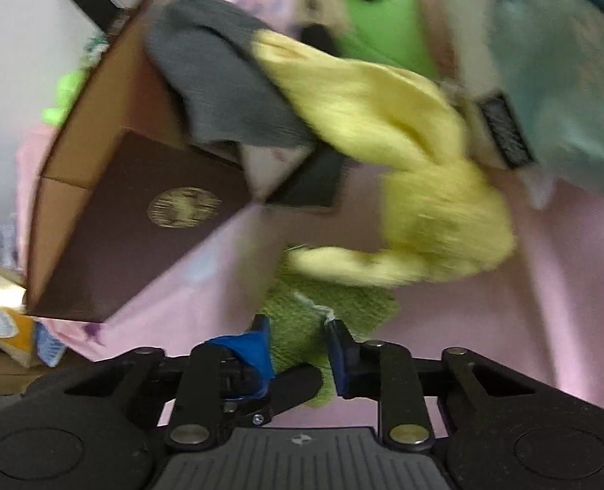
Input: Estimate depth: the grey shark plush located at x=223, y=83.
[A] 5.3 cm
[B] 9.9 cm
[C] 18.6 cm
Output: C
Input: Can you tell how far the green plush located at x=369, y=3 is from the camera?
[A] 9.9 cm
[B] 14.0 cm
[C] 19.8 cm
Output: B
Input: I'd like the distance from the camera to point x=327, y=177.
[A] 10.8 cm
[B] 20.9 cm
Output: B
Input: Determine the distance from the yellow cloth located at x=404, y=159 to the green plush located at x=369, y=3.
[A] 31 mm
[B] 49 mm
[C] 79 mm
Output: C
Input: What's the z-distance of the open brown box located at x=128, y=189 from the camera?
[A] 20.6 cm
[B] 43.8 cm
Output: A
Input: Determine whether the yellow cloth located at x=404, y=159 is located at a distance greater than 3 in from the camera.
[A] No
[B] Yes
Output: B
